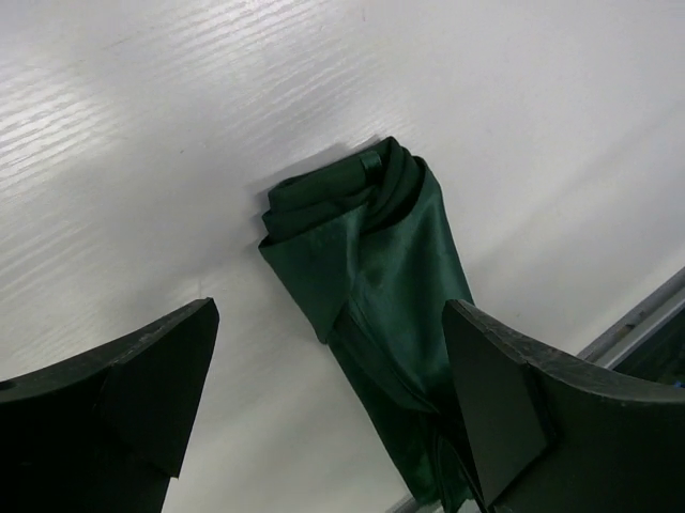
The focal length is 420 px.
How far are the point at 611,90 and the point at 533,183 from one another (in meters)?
0.08

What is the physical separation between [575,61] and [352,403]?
9.37 inches

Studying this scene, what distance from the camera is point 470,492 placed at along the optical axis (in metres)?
0.28

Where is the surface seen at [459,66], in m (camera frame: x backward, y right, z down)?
(-0.208, 0.057, -0.098)

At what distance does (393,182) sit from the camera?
18.9 cm

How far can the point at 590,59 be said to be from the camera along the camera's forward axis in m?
0.24

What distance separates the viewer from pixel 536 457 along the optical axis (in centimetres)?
8.1

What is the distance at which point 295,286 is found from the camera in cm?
19.1

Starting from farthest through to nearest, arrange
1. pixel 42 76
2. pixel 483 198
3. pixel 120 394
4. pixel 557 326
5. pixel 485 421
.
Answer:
pixel 557 326 > pixel 483 198 > pixel 42 76 > pixel 485 421 > pixel 120 394

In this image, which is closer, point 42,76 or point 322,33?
point 42,76

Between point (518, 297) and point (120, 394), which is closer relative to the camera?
point (120, 394)

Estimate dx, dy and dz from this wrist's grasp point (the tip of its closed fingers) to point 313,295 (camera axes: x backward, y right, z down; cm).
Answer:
(-4.2, -0.9, -0.1)

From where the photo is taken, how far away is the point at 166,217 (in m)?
0.17

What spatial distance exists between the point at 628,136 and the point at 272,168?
0.24m

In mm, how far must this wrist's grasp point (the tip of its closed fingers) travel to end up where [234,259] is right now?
65

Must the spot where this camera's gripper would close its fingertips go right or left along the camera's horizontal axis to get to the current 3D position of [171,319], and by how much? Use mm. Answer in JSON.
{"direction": "left", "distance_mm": 45}

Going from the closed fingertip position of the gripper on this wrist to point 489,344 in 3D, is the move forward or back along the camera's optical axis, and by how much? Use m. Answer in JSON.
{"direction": "back", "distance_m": 0.045}

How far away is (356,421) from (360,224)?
138 millimetres

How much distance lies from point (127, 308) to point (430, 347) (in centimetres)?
16.1

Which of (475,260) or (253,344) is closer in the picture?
(253,344)

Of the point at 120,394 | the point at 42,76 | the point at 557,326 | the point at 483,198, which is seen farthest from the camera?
the point at 557,326

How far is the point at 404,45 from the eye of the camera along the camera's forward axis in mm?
193

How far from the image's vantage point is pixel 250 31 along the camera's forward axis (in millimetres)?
165

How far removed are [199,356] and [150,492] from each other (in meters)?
0.04

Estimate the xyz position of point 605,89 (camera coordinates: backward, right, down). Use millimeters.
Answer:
(-254, 159, -107)

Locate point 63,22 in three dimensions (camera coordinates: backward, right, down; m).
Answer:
(-0.141, -0.096, -0.081)

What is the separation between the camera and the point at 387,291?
0.22 m
